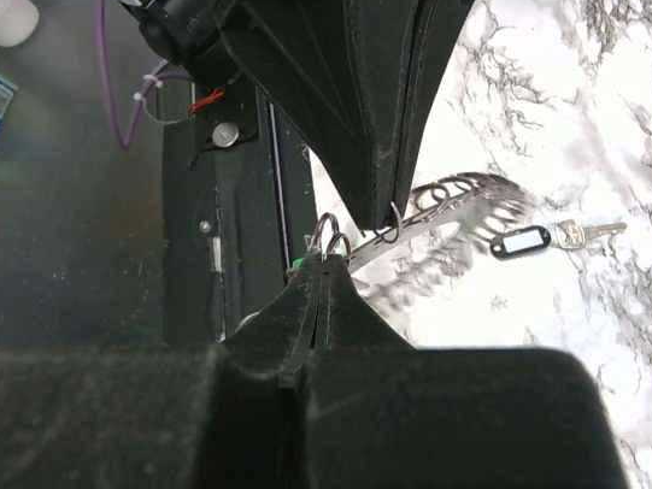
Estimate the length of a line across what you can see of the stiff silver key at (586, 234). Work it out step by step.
Actual size ~ 4.7 cm
Edges: (553, 234), (615, 234)
Size in pixels = 615 - 553 = 62 px
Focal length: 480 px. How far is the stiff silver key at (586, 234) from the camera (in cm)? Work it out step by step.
Distance from the camera = focal length * actual size / size in pixels = 480 * 4.7 / 62 = 36.4 cm
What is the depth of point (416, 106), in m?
0.127
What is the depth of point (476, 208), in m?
0.411
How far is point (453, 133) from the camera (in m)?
0.443
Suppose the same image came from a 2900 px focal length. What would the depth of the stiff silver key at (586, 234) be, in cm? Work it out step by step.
Distance from the camera = focal length * actual size / size in pixels = 2900 * 4.7 / 62 = 219.8 cm
